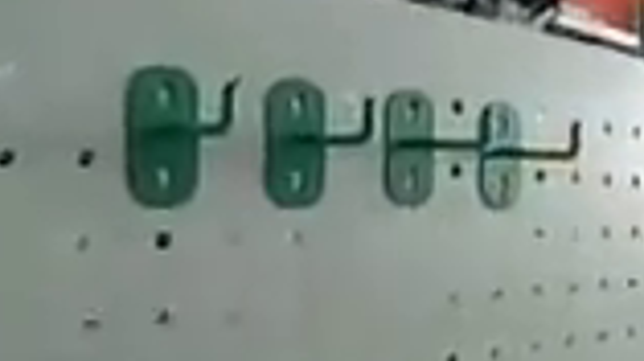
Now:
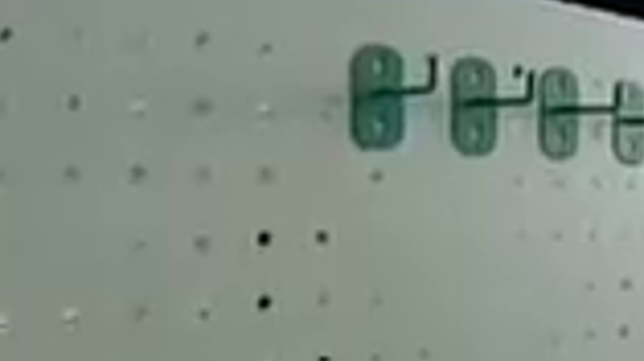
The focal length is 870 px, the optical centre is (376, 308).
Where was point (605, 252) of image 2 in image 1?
[473, 313]
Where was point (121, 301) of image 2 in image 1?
out of view
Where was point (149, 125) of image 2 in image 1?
out of view
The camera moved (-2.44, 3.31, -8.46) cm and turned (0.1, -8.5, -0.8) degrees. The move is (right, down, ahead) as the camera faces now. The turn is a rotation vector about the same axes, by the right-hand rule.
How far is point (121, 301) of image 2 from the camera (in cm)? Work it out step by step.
Same point in image 1: out of view, so can't triangulate
Estimated depth ≈ 31.5 cm
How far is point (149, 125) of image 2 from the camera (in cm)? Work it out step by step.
Same point in image 1: out of view, so can't triangulate
Estimated depth ≈ 31.3 cm
